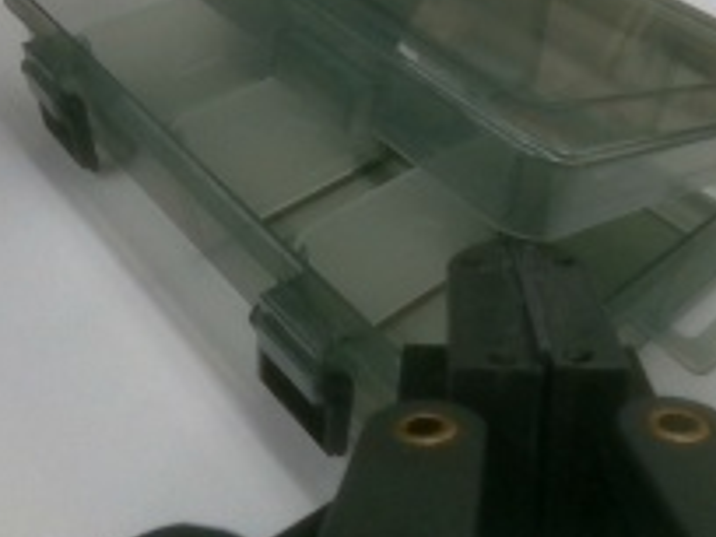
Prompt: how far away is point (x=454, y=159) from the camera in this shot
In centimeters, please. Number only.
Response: 11.9

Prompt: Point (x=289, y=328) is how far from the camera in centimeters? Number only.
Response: 14.8

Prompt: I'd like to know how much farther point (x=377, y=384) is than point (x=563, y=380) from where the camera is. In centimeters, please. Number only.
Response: 5.3

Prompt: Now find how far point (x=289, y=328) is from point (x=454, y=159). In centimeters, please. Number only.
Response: 4.9

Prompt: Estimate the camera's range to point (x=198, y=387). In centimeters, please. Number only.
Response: 17.7

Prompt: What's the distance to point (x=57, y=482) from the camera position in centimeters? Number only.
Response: 16.2

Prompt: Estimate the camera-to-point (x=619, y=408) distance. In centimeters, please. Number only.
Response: 7.6

